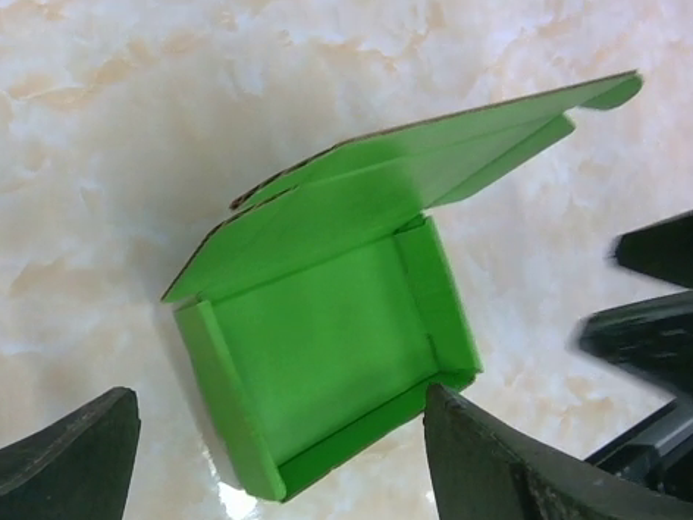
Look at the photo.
Exercise: find the lateral displacement from the fingertips to the box seen at x=320, y=319. I need it in inches.
0.8 inches right
How far forward along the gripper's axis does the box seen at x=320, y=319 sit relative to the gripper's fingertips? I need it in inches.
3.5 inches
